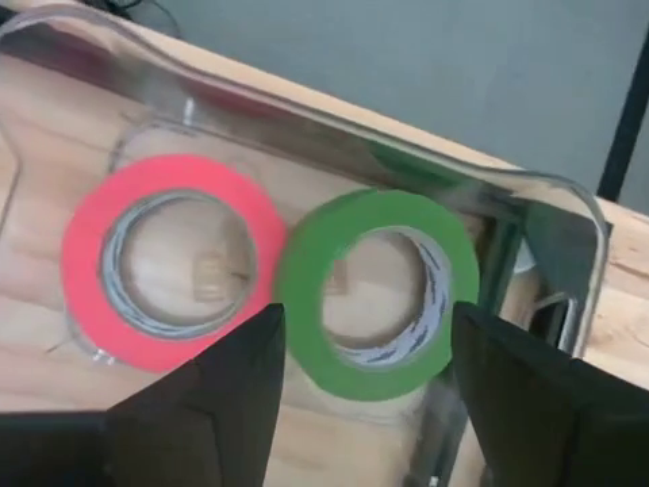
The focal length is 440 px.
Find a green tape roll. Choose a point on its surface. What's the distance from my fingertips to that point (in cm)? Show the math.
Where the fingertips would meet: pixel (372, 320), depth ≈ 10.9 cm
Green tape roll: pixel (365, 374), depth ≈ 23.8 cm
Forward = object depth - fingertip depth = 23.8 - 10.9 = 12.9 cm
Right of the fingertips ≈ 0.9 cm
Down from the fingertips ≈ 5.1 cm
Straight-line distance = √(forward² + right² + down²) = √(12.9² + 0.9² + 5.1²) = 13.9 cm
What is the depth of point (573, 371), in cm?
6.9
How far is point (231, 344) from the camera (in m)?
0.079
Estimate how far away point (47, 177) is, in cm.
24.9
